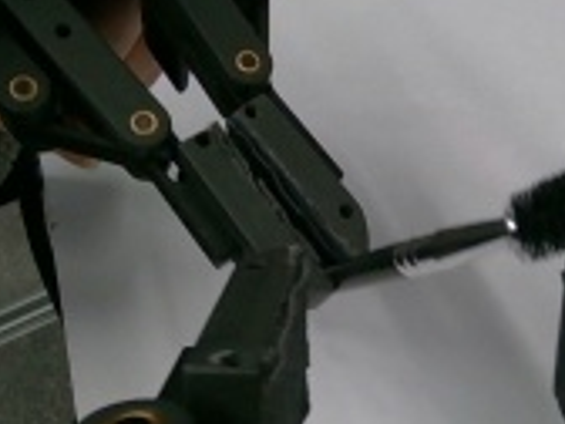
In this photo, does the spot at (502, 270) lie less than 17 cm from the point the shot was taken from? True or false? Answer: false
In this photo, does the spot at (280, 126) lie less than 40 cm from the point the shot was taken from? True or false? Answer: true
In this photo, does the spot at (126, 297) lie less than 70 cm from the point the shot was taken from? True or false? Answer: true
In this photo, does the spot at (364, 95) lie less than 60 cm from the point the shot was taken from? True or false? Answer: true
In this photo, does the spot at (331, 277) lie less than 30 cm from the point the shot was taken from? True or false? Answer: true
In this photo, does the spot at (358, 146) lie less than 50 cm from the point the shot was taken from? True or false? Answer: true
